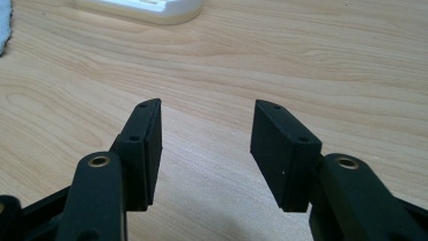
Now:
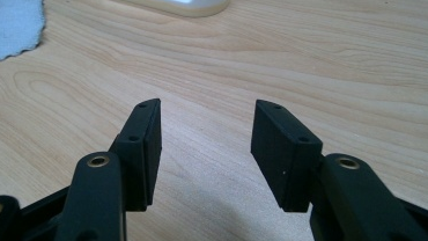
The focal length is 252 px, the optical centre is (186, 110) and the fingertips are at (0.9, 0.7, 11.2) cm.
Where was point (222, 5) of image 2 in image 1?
[195, 12]
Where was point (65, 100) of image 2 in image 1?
[43, 111]
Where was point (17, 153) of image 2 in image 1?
out of view
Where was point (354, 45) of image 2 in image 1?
[317, 45]
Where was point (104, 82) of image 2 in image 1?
[81, 92]
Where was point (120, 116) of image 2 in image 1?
[98, 124]
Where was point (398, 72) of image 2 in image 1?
[356, 68]
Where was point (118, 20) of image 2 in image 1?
[94, 30]
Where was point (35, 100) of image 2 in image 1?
[12, 112]
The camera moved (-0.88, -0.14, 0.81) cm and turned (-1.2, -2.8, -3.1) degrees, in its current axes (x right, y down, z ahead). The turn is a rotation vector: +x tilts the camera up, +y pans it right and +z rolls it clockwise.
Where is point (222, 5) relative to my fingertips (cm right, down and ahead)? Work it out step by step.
Match in image 1: (195, 12)
Lens distortion: small
Corrected for the turn = (195, 12) rotated by (1.2, 2.8, 3.1) degrees = (213, 6)
Disparity in x = 213 - 222 = -9 px, too small to triangulate
Estimated depth ≈ 24.6 cm
Right of the camera ≈ 3.5 cm
Down from the camera ≈ -10.4 cm
Offset = (right, down, depth) - fingertips = (3.5, -10.4, 24.6) - (0.9, 0.7, 11.2) = (2.6, -11.1, 13.4) cm
Between the fingers? no
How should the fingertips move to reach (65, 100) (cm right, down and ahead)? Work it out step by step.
Match in image 1: (43, 111)
Lens distortion: small
Corrected for the turn = (43, 111) rotated by (1.2, 2.8, 3.1) degrees = (59, 99)
Disparity in x = 59 - 65 = -6 px, too small to triangulate
Estimated depth ≈ 18.5 cm
Right of the camera = (x - centre x) × depth / focal length = (65 - 186) × 18.5 / 252 = -8.9 cm
Down from the camera = (y - centre y) × depth / focal length = (100 - 110) × 18.5 / 252 = -0.7 cm
Offset = (right, down, depth) - fingertips = (-8.9, -0.7, 18.5) - (0.9, 0.7, 11.2) = (-9.8, -1.4, 7.3) cm
Between the fingers? no
